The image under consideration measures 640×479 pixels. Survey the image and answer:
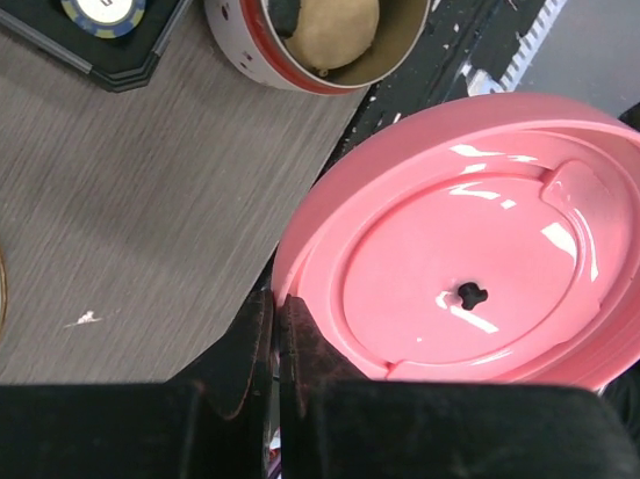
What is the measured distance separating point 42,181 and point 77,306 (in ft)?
0.28

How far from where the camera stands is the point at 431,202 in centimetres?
13.8

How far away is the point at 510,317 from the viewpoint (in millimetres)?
168

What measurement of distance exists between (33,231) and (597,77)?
0.53m

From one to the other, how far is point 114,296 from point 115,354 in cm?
4.4

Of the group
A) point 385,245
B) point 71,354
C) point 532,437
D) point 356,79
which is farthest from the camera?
point 71,354

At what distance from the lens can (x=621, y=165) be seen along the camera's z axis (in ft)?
0.46

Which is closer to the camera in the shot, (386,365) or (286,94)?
(386,365)

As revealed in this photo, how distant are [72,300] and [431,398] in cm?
32.4

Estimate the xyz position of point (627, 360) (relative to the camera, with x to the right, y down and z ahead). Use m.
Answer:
(0.101, 0.040, 0.171)

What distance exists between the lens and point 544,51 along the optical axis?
468mm

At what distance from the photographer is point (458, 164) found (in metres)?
0.13

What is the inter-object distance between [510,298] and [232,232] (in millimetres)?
231

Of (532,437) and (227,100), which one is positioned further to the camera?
(227,100)

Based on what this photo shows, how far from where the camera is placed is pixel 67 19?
0.735ft

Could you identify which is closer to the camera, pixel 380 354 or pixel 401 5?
pixel 380 354

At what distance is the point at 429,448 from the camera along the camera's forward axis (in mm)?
32

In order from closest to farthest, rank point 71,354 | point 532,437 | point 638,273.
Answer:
point 532,437
point 638,273
point 71,354

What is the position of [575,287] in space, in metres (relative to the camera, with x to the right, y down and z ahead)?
(0.081, 0.015, 0.166)

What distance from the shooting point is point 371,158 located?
0.394ft

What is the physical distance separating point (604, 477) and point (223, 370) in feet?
0.21

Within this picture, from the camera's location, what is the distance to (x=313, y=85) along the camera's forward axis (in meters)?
0.28

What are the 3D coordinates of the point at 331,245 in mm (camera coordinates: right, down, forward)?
(3, 2, 138)
